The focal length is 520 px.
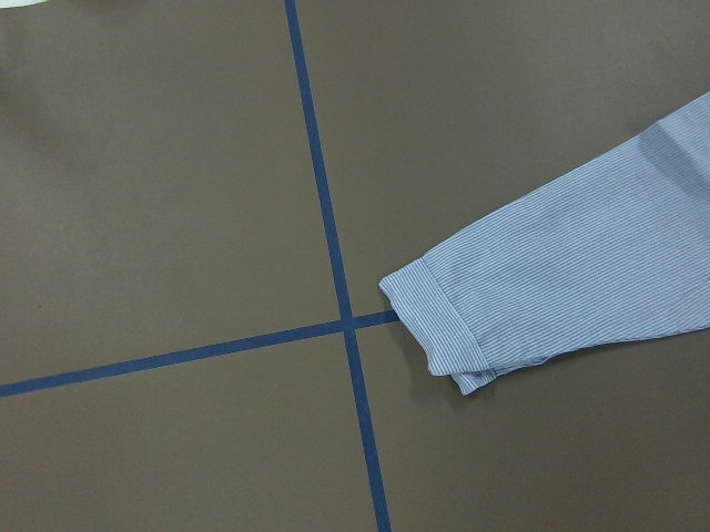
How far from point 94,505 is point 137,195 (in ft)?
0.866

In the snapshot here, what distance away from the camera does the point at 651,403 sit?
397 millimetres

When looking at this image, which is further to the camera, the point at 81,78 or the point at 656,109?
the point at 81,78

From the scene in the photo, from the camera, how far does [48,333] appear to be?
447 millimetres

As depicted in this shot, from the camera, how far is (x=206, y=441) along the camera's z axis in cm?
41.7

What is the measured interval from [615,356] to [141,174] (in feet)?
1.433

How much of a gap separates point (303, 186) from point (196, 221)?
100 mm

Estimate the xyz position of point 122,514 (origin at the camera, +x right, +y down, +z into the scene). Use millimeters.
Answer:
(-185, 196, 409)

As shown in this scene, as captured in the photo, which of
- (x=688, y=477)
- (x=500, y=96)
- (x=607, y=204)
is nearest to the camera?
(x=688, y=477)

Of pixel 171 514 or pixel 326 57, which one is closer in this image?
pixel 171 514

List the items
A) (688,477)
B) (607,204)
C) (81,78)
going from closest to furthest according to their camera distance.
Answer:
1. (688,477)
2. (607,204)
3. (81,78)

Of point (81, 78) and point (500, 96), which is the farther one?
point (81, 78)

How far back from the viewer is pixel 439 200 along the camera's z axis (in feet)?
1.473

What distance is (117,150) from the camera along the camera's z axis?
0.483 meters

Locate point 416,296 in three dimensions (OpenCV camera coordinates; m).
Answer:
(0.050, 0.023, 0.424)

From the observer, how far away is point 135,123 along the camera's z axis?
487 mm

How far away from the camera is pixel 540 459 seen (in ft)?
1.295

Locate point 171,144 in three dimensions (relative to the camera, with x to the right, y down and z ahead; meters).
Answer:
(-0.171, -0.116, 0.479)

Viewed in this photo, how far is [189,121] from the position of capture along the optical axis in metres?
0.484

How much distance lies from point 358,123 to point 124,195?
0.734ft

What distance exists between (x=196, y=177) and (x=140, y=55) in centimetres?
14.6

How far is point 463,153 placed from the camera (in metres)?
0.456

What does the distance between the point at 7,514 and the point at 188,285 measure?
0.234 m
